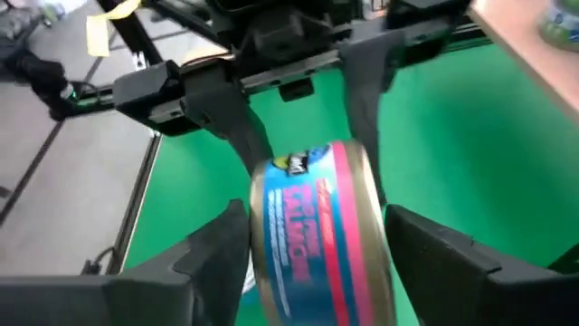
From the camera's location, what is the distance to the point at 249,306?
33.1cm

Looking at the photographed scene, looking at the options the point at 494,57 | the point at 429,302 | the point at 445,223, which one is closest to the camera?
the point at 429,302

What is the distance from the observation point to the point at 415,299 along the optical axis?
87 millimetres

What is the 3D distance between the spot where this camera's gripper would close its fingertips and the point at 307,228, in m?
0.02

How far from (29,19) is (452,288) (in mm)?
4148

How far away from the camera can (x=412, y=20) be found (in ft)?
0.49

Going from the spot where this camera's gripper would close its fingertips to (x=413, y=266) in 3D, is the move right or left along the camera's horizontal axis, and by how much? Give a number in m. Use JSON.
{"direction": "right", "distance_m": 0.025}

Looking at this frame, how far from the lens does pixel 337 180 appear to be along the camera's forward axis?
0.10 metres

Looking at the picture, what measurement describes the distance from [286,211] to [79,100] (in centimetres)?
72.2

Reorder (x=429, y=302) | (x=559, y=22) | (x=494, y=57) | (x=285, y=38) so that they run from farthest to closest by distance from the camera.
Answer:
(x=494, y=57), (x=559, y=22), (x=285, y=38), (x=429, y=302)

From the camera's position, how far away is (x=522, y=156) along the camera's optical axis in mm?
379

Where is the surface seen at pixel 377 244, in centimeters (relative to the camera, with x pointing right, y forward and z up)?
(2.5, 8.7, -2.4)

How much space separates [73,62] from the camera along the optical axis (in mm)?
2393

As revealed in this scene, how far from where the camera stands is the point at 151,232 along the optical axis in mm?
418

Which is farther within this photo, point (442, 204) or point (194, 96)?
point (442, 204)

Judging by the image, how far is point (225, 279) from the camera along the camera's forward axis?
7.7 cm

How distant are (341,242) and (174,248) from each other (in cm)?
4.7

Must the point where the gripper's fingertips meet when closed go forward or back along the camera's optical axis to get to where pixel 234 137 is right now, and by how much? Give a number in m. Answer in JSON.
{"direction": "forward", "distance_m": 0.035}

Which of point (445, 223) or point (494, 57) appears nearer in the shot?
point (445, 223)

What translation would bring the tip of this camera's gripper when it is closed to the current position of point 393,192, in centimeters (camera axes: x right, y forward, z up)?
(12.0, 27.5, -1.8)

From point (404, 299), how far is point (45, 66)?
74.4 centimetres

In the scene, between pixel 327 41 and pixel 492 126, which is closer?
pixel 327 41

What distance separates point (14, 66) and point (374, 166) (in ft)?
2.41

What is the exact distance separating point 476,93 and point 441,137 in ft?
0.36

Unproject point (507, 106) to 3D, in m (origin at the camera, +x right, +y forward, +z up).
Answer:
(0.320, 0.433, 0.087)

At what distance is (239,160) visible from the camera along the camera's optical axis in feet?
1.55

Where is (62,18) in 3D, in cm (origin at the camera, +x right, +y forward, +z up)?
(-250.8, 313.7, 158.3)
